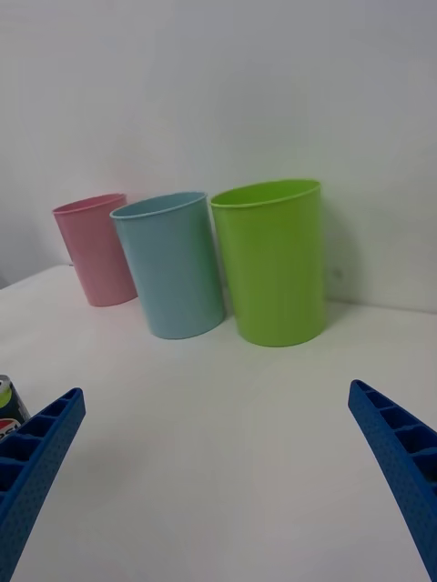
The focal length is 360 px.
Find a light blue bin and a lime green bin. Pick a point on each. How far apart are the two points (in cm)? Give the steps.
Light blue bin: pixel (170, 255), depth ≈ 55.7 cm
Lime green bin: pixel (270, 247), depth ≈ 47.4 cm
Difference across the image ≈ 14.2 cm
Depth difference = 55.7 - 47.4 = 8.3 cm
Straight-line distance = √(difference across the image² + depth difference²) = √(14.2² + 8.3²) = 16.4 cm
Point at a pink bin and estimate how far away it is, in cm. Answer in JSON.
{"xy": [95, 247], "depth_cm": 75.3}
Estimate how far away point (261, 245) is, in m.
0.474
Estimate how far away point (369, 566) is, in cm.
26.7
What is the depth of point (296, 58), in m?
0.498
